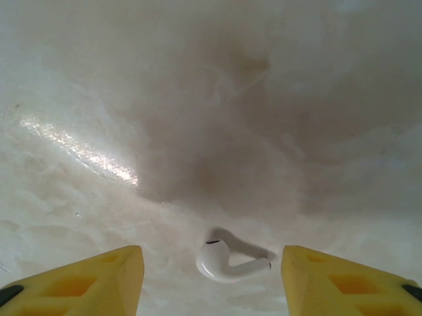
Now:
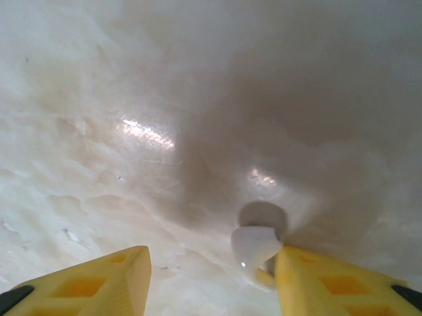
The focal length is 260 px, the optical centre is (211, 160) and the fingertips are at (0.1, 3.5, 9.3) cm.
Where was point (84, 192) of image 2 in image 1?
[29, 220]
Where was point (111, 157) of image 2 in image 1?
[74, 197]
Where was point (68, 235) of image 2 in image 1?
out of view
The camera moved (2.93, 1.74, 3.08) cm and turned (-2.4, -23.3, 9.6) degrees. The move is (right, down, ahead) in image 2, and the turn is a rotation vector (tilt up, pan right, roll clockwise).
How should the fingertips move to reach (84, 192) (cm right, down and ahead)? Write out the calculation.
In image 1: (29, 220)
Lens distortion: small
With the camera's turn undone = (29, 220) rotated by (2.4, 23.3, -9.6) degrees = (167, 217)
Parallax in x = 167 - 84 = 83 px
Pixels from centre = 167 - 211 = -44 px
Depth = (focal length * move right - pixels from centre * move ahead) / parallax = (260 * 2.93 - (-44) * 3.08) / 83 = (761.8 - (-135.52)) / 83 = 897.32 / 83 = 10.8 cm
Right of the camera = (x - centre x) * depth / focal length = (84 - 211) * 10.8 / 260 = -5.3 cm
Down from the camera = (y - centre y) * depth / focal length = (192 - 160) * 10.8 / 260 = 1.3 cm
From the fingertips = (right, down, depth) - fingertips = (-5.3, 1.3, 10.8) - (0.1, 3.5, 9.3) = (-5.4, -2.2, 1.5) cm
Between the fingers? no
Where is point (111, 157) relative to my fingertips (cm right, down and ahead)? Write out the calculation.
In image 1: (74, 197)
Lens distortion: small
With the camera's turn undone = (74, 197) rotated by (2.4, 23.3, -9.6) degrees = (197, 194)
Parallax in x = 197 - 111 = 86 px
Pixels from centre = 197 - 211 = -14 px
Depth = (focal length * move right - pixels from centre * move ahead) / parallax = (260 * 2.93 - (-14) * 3.08) / 86 = (761.8 - (-43.12)) / 86 = 804.92 / 86 = 9.4 cm
Right of the camera = (x - centre x) * depth / focal length = (111 - 211) * 9.4 / 260 = -3.6 cm
Down from the camera = (y - centre y) * depth / focal length = (157 - 160) * 9.4 / 260 = -0.1 cm
From the fingertips = (right, down, depth) - fingertips = (-3.6, -0.1, 9.4) - (0.1, 3.5, 9.3) = (-3.7, -3.6, 0.1) cm
Between the fingers? no
